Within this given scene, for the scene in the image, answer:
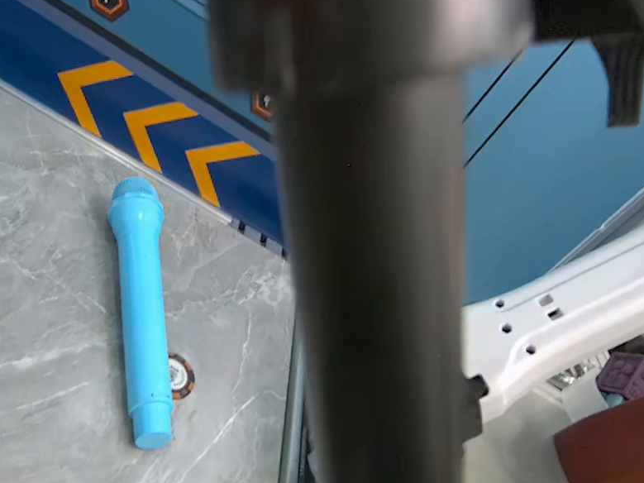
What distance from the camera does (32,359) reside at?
1.183ft

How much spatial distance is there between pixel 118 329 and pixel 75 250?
81 millimetres

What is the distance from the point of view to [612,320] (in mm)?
369

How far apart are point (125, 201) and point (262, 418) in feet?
0.688

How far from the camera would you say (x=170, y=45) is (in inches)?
23.36

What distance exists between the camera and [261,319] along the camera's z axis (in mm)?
535

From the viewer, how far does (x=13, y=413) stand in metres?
0.329

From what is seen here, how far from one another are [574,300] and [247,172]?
1.307 feet

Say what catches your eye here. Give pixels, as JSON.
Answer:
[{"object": "pole", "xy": [382, 383]}]

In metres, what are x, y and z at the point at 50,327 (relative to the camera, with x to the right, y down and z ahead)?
(-0.203, 0.060, 0.387)

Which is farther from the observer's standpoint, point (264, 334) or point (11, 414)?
point (264, 334)

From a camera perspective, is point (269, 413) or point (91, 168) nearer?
point (269, 413)

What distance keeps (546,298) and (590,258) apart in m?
0.040

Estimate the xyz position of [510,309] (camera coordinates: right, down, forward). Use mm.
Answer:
(121, 43, 386)

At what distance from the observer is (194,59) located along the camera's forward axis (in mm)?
600

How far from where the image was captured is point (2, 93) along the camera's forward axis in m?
0.529

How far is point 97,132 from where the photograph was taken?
0.648m
